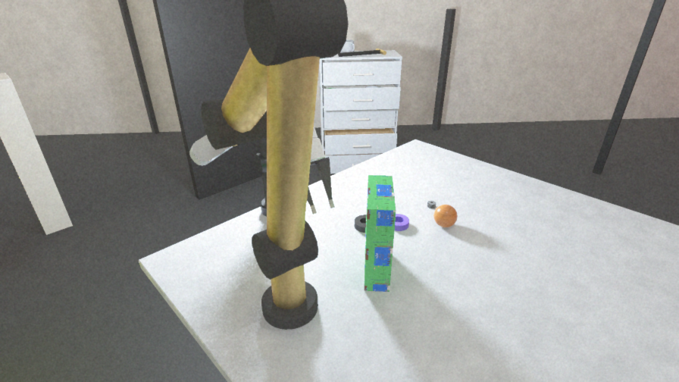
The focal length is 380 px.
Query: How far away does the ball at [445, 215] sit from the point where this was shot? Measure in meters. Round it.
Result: Approx. 1.07 meters
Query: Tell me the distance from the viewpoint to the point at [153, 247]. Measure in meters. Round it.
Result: Approx. 2.03 meters
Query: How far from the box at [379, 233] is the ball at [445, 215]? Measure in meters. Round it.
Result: Approx. 0.34 meters
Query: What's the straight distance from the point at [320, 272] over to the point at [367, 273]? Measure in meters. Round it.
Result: Approx. 0.14 meters
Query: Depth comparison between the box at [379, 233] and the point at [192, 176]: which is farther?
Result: The point at [192, 176]
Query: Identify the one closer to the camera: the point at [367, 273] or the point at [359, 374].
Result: The point at [359, 374]
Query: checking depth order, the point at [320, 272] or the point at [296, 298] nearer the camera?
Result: The point at [296, 298]
